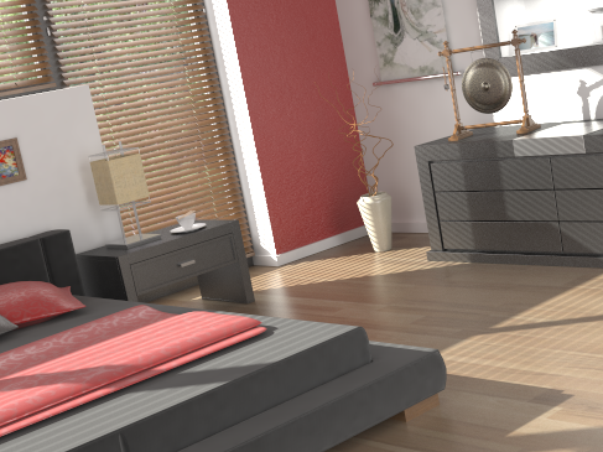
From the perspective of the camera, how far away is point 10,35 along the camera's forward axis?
5496mm

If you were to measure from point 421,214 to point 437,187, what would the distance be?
95 cm

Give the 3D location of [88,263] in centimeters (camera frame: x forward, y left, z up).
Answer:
(529, 101, -18)

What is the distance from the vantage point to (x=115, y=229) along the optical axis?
18.2ft

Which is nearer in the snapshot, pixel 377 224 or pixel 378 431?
pixel 378 431

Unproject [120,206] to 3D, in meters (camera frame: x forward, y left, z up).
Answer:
(5.88, 0.95, 0.10)

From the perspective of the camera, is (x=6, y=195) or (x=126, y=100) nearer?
(x=6, y=195)

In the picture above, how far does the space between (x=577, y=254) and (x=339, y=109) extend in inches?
82.7

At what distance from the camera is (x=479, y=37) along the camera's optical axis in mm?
5851

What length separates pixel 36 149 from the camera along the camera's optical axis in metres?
5.29

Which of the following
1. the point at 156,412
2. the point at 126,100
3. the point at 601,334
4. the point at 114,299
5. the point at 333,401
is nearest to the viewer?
the point at 156,412

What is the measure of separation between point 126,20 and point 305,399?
10.8 ft

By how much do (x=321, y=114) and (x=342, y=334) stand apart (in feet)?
10.7

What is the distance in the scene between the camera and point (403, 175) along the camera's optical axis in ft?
21.5

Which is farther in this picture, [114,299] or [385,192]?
[385,192]

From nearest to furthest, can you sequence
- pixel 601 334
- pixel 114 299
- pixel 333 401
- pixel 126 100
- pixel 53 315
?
pixel 333 401
pixel 601 334
pixel 53 315
pixel 114 299
pixel 126 100

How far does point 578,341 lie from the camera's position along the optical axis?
3.93m

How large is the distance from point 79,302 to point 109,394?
4.35ft

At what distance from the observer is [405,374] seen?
3.42m

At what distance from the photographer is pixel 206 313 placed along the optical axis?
388cm

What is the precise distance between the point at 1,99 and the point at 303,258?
1.92 m

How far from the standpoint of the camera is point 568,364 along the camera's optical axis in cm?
369

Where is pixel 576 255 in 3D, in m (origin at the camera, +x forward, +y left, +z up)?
(5.01, -1.27, -0.14)
